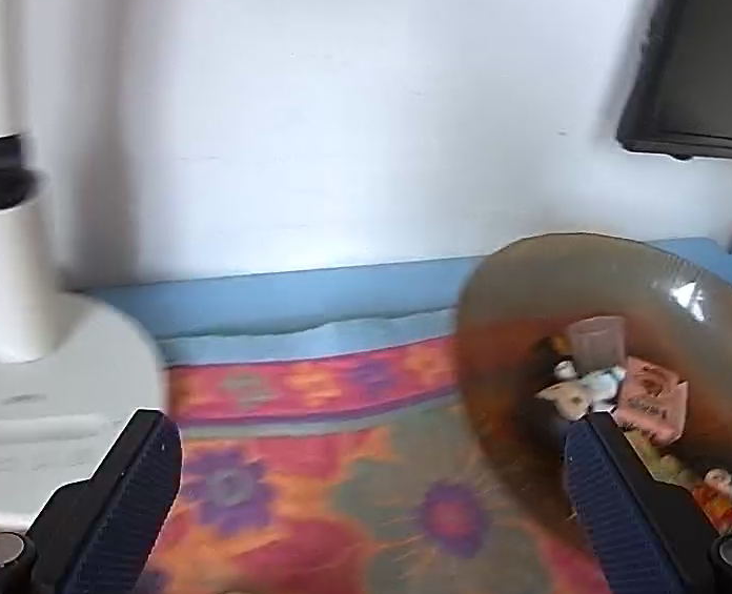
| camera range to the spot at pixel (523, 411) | 38.1cm |
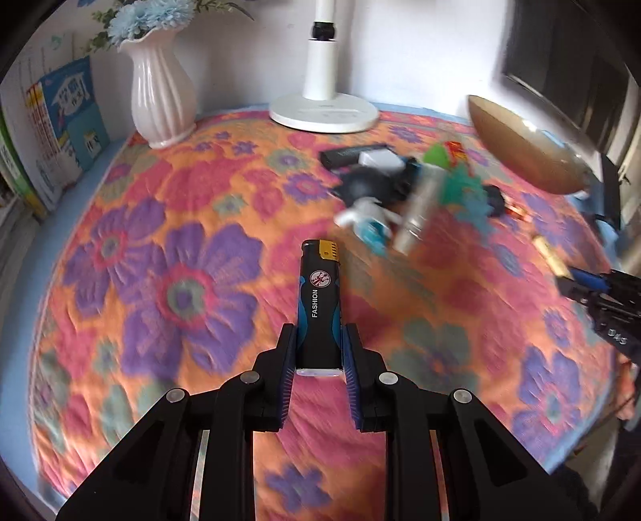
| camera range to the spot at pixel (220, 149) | 23.5cm |
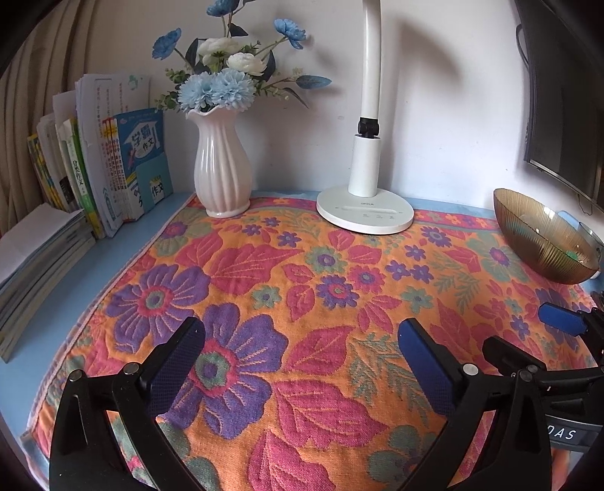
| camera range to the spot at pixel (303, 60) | 31.5cm |
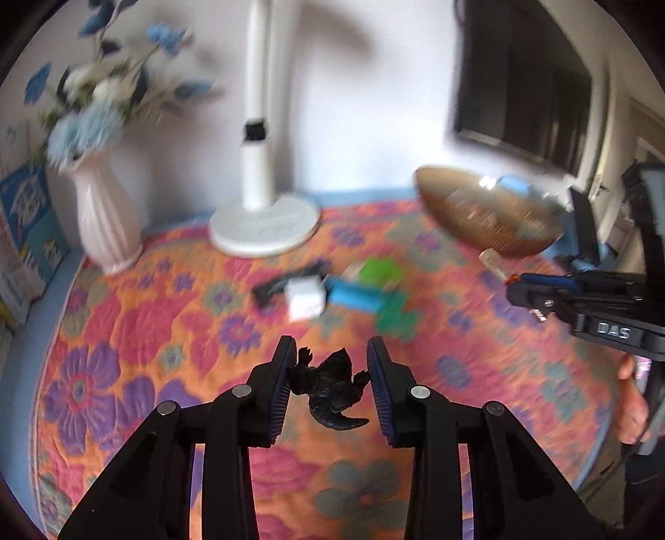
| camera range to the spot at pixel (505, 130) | 40.5cm |
